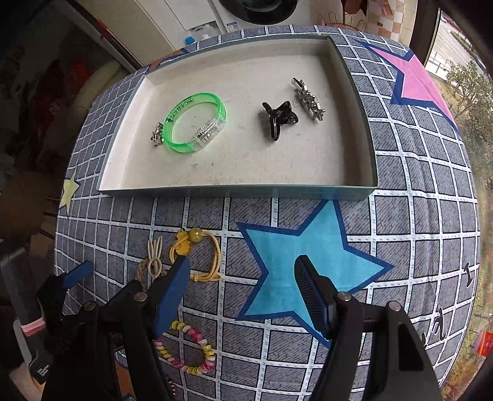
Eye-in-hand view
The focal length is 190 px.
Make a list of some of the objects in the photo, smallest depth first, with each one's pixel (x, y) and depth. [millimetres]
shallow white box: [333, 157], 147 mm
black hair claw clip: [283, 114], 150 mm
silver rhinestone hair clip: [310, 102], 150 mm
yellow hair tie: [183, 245], 168 mm
green plastic bracelet: [162, 133], 191 mm

